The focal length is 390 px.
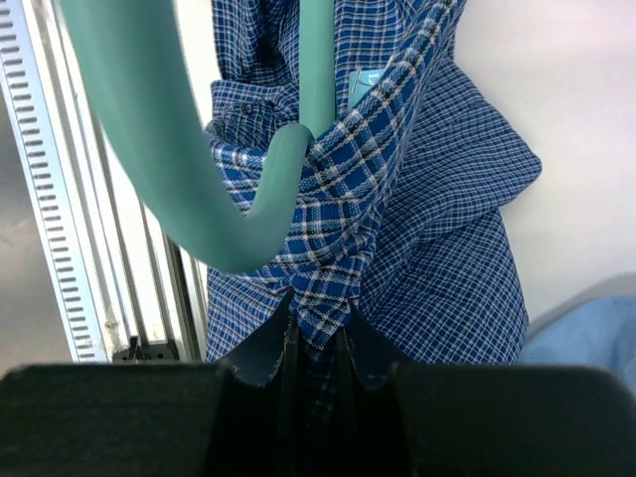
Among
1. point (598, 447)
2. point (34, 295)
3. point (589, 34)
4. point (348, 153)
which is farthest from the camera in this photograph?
point (34, 295)

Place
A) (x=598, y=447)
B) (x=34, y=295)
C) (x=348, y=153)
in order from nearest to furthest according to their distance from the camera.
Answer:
(x=598, y=447) < (x=348, y=153) < (x=34, y=295)

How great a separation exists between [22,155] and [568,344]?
585 mm

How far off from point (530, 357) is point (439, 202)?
0.718 ft

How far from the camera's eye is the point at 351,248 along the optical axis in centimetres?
12.0

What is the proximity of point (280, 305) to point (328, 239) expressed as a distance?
0.03 m

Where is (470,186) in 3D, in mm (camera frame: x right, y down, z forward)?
(115, -44, 300)

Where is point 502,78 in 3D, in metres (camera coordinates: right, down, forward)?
(0.176, -0.161, 0.377)

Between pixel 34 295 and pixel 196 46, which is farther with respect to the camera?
pixel 34 295

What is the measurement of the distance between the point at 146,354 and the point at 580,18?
0.56 meters

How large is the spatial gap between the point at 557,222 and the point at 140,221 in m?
0.44

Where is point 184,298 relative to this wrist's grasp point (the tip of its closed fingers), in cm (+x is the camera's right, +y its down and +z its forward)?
(-14.8, 4.1, 27.3)

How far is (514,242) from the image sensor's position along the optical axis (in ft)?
1.34

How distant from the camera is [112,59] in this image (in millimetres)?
38

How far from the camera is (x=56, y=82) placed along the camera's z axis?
377 mm

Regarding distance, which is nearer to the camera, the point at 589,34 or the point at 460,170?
the point at 460,170

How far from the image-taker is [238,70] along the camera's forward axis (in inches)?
10.79

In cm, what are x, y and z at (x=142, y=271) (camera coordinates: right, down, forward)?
(-19.2, 3.1, 41.5)

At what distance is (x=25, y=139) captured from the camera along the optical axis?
0.39 meters

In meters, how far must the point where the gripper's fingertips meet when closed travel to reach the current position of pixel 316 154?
0.06

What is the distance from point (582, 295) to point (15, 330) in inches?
24.66

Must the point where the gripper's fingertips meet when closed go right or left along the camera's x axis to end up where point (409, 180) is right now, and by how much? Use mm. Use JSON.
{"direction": "right", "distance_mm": 70}

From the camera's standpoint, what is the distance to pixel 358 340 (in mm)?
92

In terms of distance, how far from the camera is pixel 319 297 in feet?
0.38

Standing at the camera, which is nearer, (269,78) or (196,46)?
(269,78)

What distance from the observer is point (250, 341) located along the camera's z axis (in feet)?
0.30

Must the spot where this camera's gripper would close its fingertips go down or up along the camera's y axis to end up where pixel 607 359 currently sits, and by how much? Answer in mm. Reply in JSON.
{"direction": "down", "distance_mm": 92}
